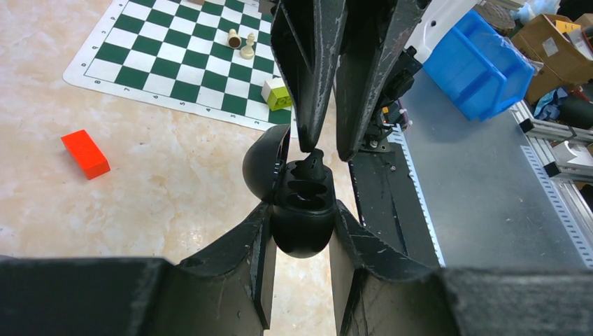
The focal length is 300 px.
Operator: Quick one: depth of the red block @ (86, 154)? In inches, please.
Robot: Roughly 13.1 inches from the viewpoint.
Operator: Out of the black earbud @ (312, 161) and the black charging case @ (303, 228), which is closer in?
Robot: The black charging case is the nearer one.
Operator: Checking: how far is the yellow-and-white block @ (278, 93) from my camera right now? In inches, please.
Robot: 18.7 inches or so.
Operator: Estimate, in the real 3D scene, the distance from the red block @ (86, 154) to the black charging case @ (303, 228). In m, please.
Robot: Straight line: 0.333 meters.
